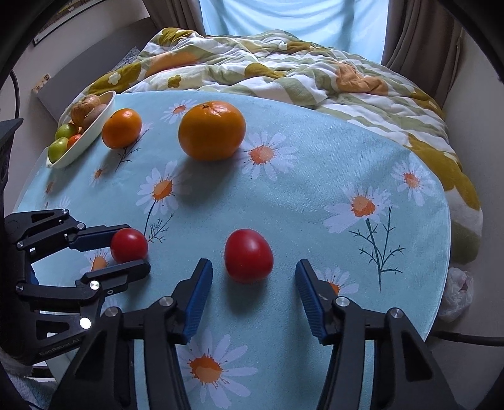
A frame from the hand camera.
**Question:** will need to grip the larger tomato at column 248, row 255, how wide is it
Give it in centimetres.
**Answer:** 2.9 cm

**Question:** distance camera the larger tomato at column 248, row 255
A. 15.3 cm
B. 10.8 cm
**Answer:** B

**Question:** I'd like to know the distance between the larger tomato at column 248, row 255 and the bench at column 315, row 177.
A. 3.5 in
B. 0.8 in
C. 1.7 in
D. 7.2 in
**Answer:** A

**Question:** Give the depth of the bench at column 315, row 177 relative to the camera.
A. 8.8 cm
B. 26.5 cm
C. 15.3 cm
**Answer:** C

